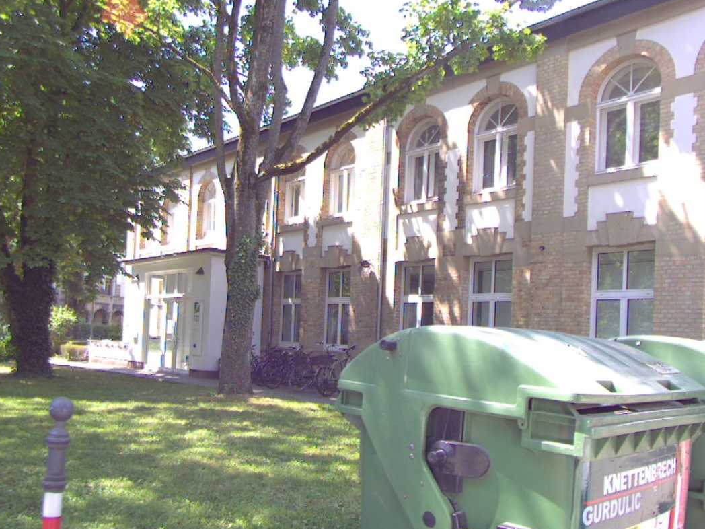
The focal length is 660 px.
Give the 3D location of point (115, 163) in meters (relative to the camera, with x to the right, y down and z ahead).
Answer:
(-5.47, -2.23, 15.05)

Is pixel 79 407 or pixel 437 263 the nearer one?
pixel 79 407

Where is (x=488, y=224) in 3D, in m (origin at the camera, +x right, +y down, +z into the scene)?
(2.94, -0.83, 15.02)

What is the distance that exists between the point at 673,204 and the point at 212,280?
12.4m

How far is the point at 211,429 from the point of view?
7.80 meters

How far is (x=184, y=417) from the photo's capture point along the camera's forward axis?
8.68 meters

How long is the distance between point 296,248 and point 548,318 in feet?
28.0

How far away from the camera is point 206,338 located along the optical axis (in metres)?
19.5

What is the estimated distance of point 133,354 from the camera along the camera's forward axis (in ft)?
74.7

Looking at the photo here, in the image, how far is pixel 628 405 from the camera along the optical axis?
8.02ft

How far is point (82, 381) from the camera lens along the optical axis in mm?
12893

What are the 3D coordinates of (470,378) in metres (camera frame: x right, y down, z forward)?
(0.39, 0.37, 2.23)

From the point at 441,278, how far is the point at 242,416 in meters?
8.02

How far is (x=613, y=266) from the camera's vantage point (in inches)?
544

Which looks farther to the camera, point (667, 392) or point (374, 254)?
point (374, 254)

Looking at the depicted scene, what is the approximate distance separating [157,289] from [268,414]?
1398cm

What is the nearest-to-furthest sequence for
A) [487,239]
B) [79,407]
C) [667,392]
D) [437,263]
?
[667,392], [79,407], [487,239], [437,263]

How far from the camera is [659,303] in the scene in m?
12.4

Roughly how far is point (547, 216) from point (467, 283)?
98.2 inches

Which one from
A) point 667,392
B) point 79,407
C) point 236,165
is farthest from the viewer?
point 236,165

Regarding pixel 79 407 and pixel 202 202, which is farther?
pixel 202 202

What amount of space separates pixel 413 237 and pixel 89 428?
10.5 m

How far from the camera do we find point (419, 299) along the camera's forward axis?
16741 millimetres
